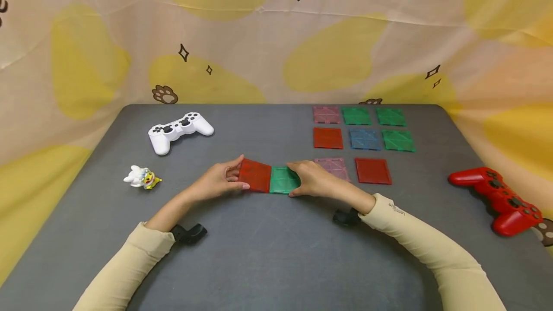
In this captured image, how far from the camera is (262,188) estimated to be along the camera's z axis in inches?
18.01

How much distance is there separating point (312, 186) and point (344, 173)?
0.147 metres

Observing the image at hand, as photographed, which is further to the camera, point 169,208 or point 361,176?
point 361,176

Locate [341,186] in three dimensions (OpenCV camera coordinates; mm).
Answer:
(111, 62, 364)

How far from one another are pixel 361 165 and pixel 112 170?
61.1 cm

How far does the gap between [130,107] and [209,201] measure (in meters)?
0.442

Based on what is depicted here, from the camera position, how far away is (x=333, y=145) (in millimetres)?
546

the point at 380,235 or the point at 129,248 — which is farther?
the point at 380,235

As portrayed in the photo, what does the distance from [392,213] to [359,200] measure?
53 millimetres

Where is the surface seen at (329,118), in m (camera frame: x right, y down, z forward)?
(0.150, -0.120, 0.609)

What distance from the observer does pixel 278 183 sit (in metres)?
0.475

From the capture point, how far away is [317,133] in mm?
571

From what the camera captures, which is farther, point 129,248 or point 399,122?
point 399,122

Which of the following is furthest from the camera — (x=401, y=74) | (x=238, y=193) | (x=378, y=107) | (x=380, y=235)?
(x=378, y=107)

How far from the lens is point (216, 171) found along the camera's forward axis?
396mm

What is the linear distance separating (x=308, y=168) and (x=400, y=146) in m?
0.307

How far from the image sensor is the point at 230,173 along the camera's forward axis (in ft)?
1.474

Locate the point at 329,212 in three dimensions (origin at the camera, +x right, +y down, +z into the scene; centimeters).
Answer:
(10.6, 13.7, 43.6)

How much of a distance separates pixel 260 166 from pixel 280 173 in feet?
0.166

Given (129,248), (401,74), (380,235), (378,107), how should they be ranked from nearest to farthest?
(129,248) < (380,235) < (401,74) < (378,107)

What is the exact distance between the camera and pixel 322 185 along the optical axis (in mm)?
372

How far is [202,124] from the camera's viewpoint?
555 mm

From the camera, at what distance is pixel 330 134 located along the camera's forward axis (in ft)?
1.864
